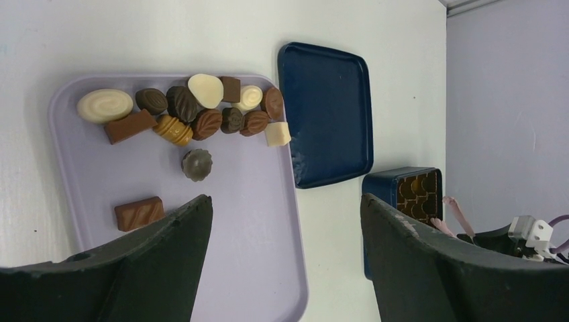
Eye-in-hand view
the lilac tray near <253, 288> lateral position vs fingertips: left 3.8 cm
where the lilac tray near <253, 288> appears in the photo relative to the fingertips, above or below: below
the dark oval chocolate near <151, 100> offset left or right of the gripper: left 11.2 cm
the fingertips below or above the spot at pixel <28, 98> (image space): below
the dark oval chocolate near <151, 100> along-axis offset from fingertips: 11.2 cm
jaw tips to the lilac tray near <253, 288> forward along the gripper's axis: 1.8 cm
